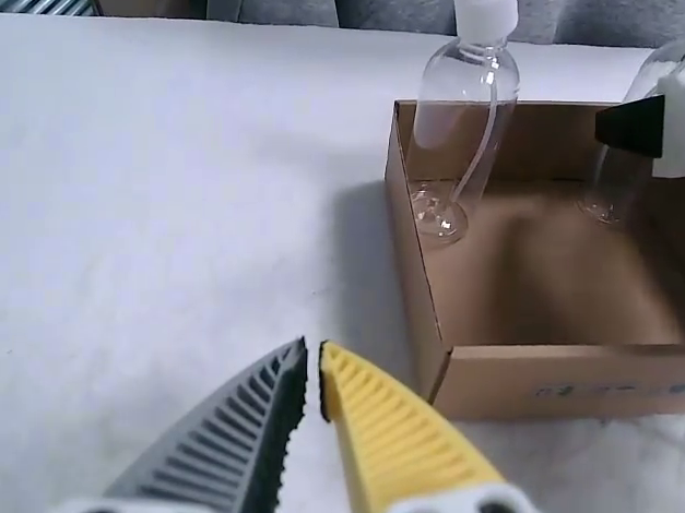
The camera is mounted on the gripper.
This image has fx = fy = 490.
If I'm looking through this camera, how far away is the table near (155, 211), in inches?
11.0 inches
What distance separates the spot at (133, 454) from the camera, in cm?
19.4 centimetres
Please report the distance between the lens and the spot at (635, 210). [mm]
287 millimetres
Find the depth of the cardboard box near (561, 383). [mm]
180 millimetres
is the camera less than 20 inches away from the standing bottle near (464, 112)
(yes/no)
Yes
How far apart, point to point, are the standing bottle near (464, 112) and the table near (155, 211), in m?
0.175 metres
